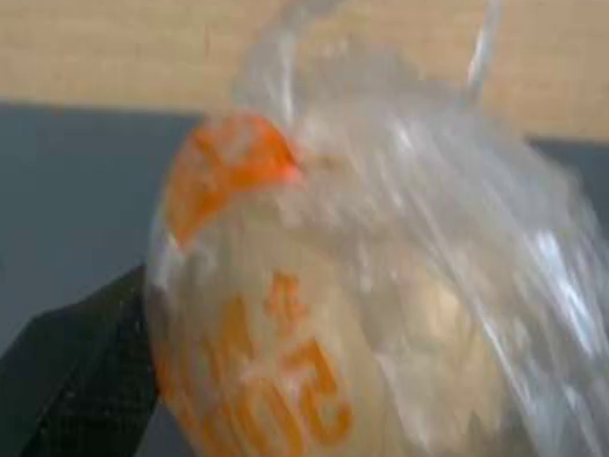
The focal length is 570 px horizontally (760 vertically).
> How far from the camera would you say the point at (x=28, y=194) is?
17.1cm
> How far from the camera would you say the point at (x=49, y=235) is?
16.4cm
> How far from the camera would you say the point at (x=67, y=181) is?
17.4cm
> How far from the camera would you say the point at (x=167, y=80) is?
19.9cm
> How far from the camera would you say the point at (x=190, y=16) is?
21.7cm
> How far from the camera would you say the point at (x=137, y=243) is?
16.1cm
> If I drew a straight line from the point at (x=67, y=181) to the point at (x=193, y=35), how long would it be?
6.3cm
